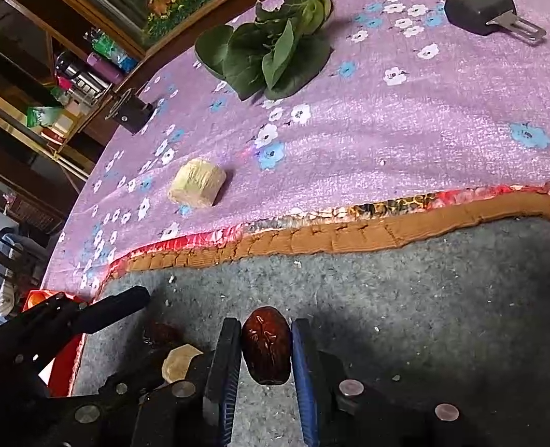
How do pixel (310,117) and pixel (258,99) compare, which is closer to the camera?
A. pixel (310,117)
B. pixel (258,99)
A. pixel (310,117)
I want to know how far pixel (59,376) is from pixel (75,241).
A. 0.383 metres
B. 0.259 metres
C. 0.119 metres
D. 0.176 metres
B. 0.259 metres
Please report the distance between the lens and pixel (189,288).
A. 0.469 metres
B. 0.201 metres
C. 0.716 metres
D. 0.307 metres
B. 0.201 metres
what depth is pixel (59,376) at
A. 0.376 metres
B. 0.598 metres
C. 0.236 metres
C. 0.236 metres
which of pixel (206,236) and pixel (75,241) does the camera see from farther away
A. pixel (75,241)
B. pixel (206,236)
A. pixel (75,241)
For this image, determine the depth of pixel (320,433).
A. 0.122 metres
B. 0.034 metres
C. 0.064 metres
C. 0.064 metres
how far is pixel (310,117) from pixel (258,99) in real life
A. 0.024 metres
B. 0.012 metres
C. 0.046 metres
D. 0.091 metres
D. 0.091 metres
